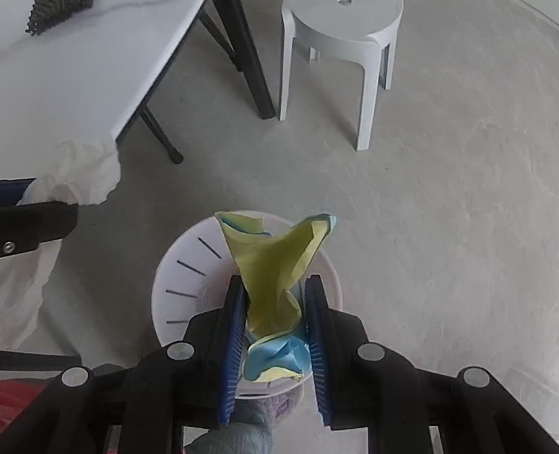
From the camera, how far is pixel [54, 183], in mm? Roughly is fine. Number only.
124

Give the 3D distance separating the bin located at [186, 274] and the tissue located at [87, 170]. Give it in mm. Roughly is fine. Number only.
405

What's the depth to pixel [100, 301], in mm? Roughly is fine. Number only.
986

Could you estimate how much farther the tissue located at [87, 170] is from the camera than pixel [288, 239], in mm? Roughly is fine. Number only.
25

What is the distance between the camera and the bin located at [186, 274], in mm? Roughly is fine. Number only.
514

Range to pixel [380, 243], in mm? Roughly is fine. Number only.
966

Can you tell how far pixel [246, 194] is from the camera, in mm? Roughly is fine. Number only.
1035

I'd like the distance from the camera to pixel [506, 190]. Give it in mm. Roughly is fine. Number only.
975

